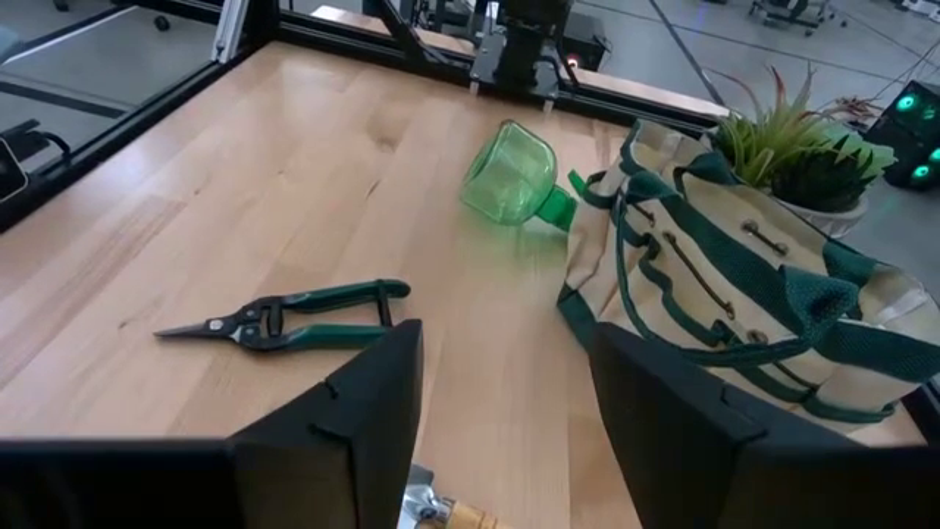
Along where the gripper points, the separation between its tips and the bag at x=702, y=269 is 5 in.
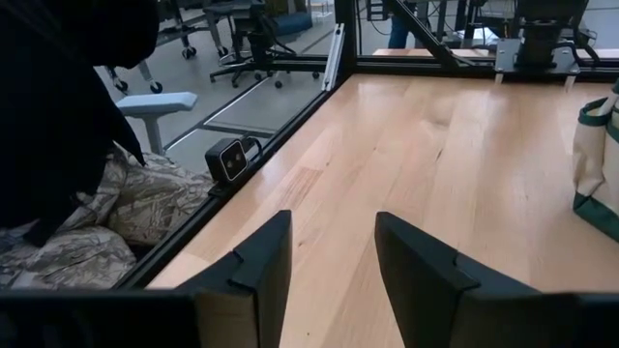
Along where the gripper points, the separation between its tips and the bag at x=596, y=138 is 7 in.
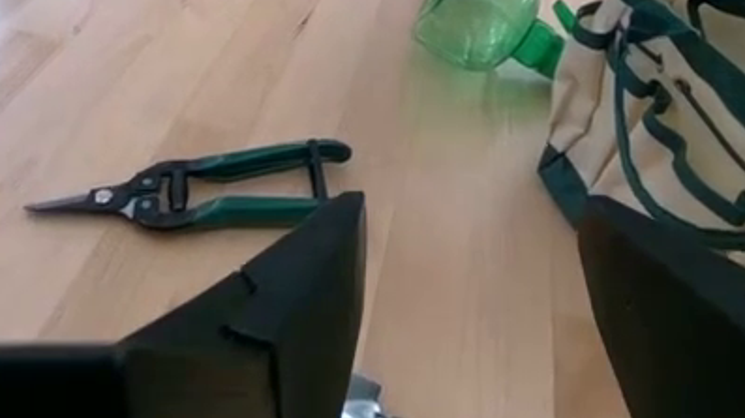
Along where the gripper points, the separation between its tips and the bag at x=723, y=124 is 5 in.
